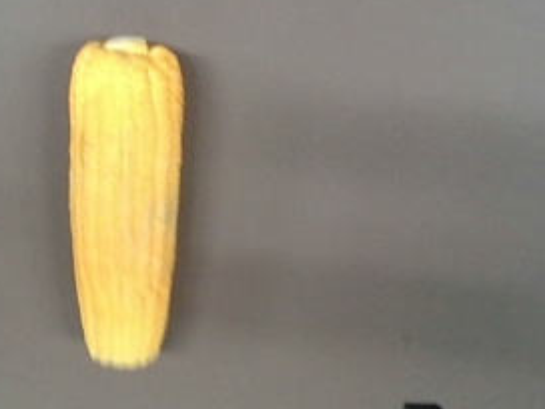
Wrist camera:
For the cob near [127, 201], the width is 5 cm.
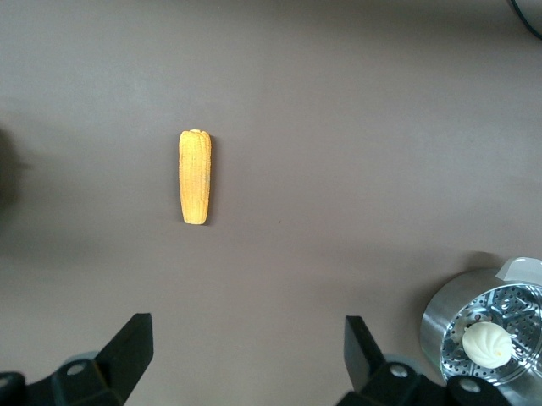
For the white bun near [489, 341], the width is 8 cm.
